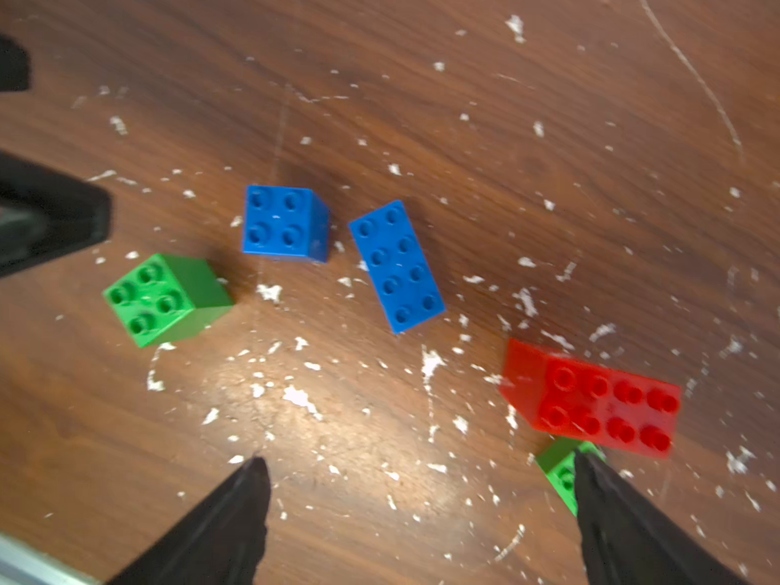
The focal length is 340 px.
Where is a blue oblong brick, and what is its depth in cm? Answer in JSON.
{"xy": [396, 266], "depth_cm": 18.8}
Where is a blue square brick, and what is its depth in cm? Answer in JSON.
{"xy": [285, 225], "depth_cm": 16.8}
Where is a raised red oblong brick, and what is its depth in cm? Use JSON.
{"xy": [603, 404], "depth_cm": 14.9}
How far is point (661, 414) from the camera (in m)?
0.149
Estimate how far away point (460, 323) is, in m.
0.208
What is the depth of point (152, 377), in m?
0.203
